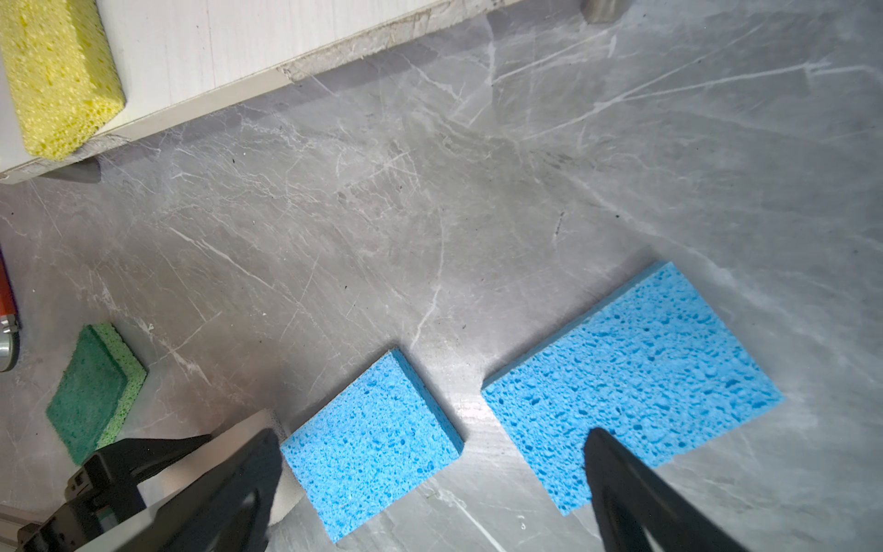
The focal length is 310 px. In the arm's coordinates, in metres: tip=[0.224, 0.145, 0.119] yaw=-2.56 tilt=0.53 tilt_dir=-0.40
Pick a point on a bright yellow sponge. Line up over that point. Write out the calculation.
Bright yellow sponge: at (65, 89)
Going straight down, the gripper lands at: (486, 349)
Offset right in the image: about -0.250 m
Offset up in the image: about 0.150 m
Image right, in the arm's axes = (cos(yaw), sin(yaw)) = (cos(-2.56), sin(-2.56)) = (-0.836, -0.549)
Image up, in the arm's axes = (-sin(yaw), cos(yaw)) = (0.549, -0.836)
Move = offset right * image right + offset up * image up = -0.250 * (-0.836, -0.549) + 0.150 * (0.549, -0.836) = (0.291, 0.012) m
Goal = tip + move = (0.224, 0.145) + (0.291, 0.012) = (0.515, 0.157) m
Distance to move = sqrt(0.291^2 + 0.012^2) = 0.291 m
Already lined up (within 0.02 m)? 0.291 >= 0.02, so no
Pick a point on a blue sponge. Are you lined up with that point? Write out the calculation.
Blue sponge: at (645, 370)
Going straight down, the gripper lands at: (486, 349)
Offset right in the image: about 0.084 m
Offset up in the image: about 0.000 m
Image right, in the arm's axes = (cos(yaw), sin(yaw)) = (cos(-2.56), sin(-2.56)) = (-0.836, -0.549)
Image up, in the arm's axes = (-sin(yaw), cos(yaw)) = (0.549, -0.836)
Move = offset right * image right + offset up * image up = 0.084 * (-0.836, -0.549) + 0.000 * (0.549, -0.836) = (-0.070, -0.046) m
Goal = tip + move = (0.224, 0.145) + (-0.070, -0.046) = (0.154, 0.099) m
Distance to move = sqrt((-0.070)^2 + (-0.046)^2) = 0.084 m
Lined up (within 0.02 m)? 0.084 >= 0.02, so no
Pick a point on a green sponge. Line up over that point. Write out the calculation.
Green sponge: at (102, 380)
Going straight down, the gripper lands at: (486, 349)
Offset right in the image: about -0.346 m
Offset up in the image: about -0.054 m
Image right, in the arm's axes = (cos(yaw), sin(yaw)) = (cos(-2.56), sin(-2.56)) = (-0.836, -0.549)
Image up, in the arm's axes = (-sin(yaw), cos(yaw)) = (0.549, -0.836)
Move = offset right * image right + offset up * image up = -0.346 * (-0.836, -0.549) + (-0.054) * (0.549, -0.836) = (0.260, 0.235) m
Goal = tip + move = (0.224, 0.145) + (0.260, 0.235) = (0.484, 0.380) m
Distance to move = sqrt(0.260^2 + 0.235^2) = 0.350 m
Already lined up (within 0.02 m)? 0.350 >= 0.02, so no
